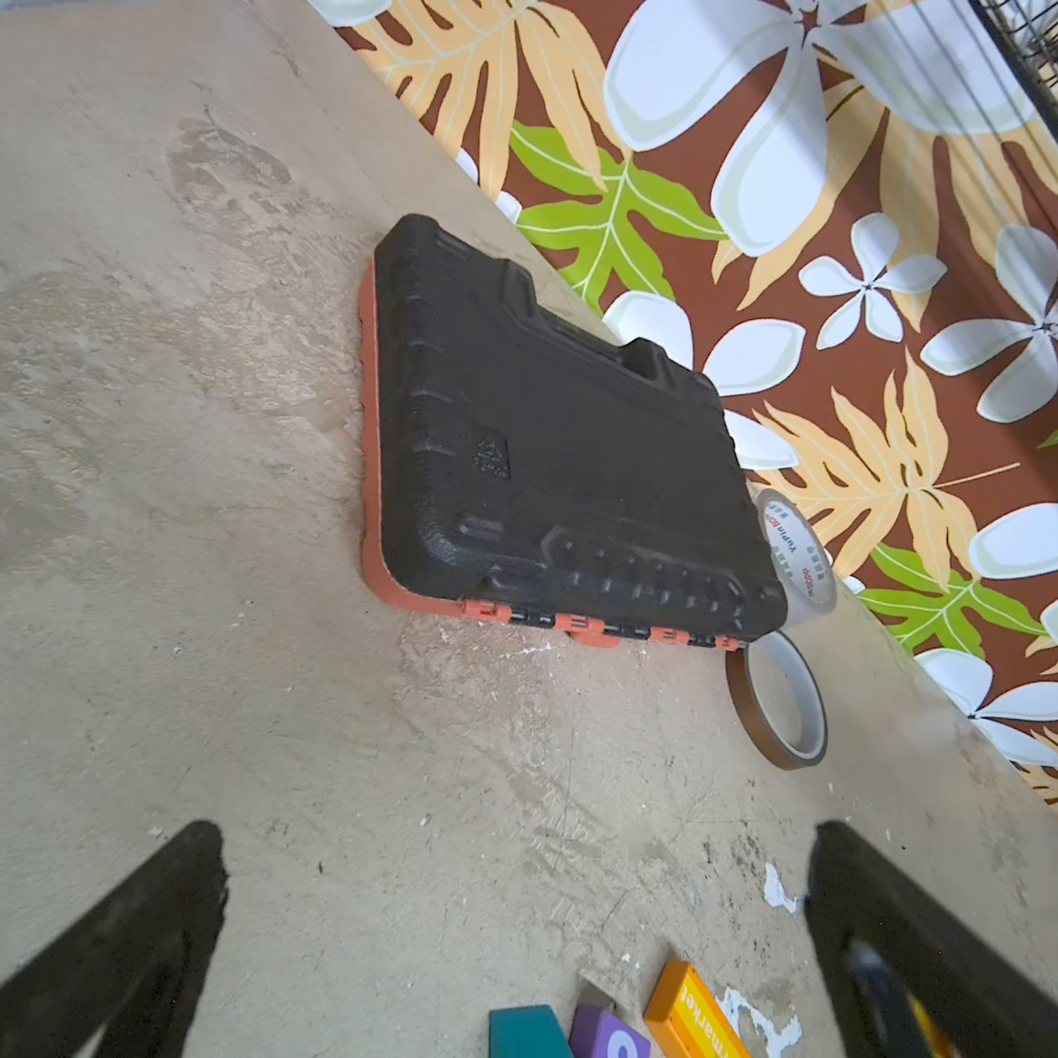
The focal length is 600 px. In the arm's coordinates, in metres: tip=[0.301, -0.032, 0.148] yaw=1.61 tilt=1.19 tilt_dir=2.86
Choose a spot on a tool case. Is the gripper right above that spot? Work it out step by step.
Tool case: pixel (558, 497)
Going straight down, the gripper lands at: (234, 919)
Error right in the image ≈ 0.087 m
Error up in the image ≈ 0.153 m
Image right, in the arm's axes = (cos(yaw), sin(yaw)) = (cos(1.61), sin(1.61)) = (-0.039, 0.999)
Image up, in the arm's axes = (-sin(yaw), cos(yaw)) = (-0.999, -0.039)
Move = error right * image right + error up * image up = 0.087 * (-0.039, 0.999) + 0.153 * (-0.999, -0.039) = (-0.156, 0.081) m
Goal = tip + move = (0.301, -0.032) + (-0.156, 0.081) = (0.145, 0.049) m
Length of the move = sqrt((-0.156)^2 + 0.081^2) = 0.176 m
Lined up (within 0.02 m)? 0.176 >= 0.02, so no
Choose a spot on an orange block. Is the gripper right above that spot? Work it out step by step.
Orange block: pixel (688, 1023)
Going straight down, the gripper lands at: (234, 919)
Error right in the image ≈ 0.189 m
Error up in the image ≈ -0.031 m
Image right, in the arm's axes = (cos(yaw), sin(yaw)) = (cos(1.61), sin(1.61)) = (-0.039, 0.999)
Image up, in the arm's axes = (-sin(yaw), cos(yaw)) = (-0.999, -0.039)
Move = error right * image right + error up * image up = 0.189 * (-0.039, 0.999) + (-0.031) * (-0.999, -0.039) = (0.024, 0.190) m
Goal = tip + move = (0.301, -0.032) + (0.024, 0.190) = (0.325, 0.158) m
Length of the move = sqrt(0.024^2 + 0.190^2) = 0.192 m
Lined up (within 0.02 m)? 0.192 >= 0.02, so no
